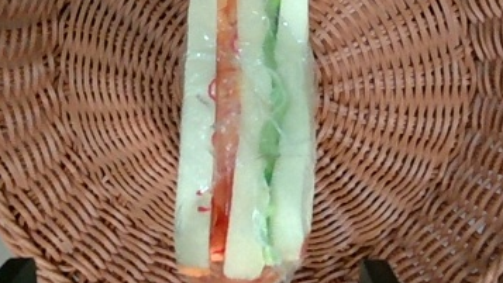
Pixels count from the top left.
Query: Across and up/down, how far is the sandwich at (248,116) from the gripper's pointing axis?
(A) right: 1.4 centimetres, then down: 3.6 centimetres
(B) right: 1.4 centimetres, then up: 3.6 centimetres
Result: (B) right: 1.4 centimetres, then up: 3.6 centimetres
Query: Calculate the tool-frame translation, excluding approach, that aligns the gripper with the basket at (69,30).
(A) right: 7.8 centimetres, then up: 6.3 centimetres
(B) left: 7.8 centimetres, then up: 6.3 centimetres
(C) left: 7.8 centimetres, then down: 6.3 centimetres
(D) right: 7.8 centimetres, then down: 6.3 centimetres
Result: (B) left: 7.8 centimetres, then up: 6.3 centimetres
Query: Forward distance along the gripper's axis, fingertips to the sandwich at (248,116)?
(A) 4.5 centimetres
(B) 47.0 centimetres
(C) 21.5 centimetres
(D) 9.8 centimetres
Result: (A) 4.5 centimetres
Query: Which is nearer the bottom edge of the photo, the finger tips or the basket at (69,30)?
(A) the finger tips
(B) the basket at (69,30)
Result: (A) the finger tips
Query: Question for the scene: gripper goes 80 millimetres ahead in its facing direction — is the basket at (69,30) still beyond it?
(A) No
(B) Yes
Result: (B) Yes
